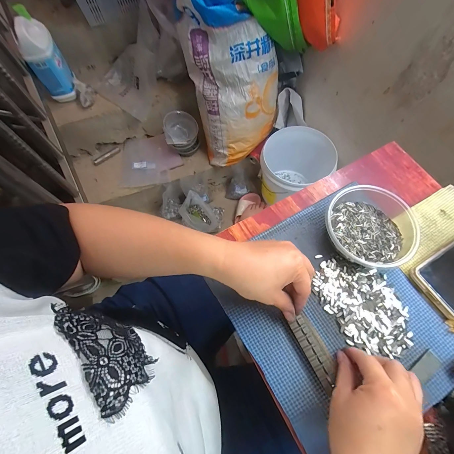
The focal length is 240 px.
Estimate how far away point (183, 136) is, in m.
0.88
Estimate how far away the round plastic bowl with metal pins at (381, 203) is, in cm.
33.0
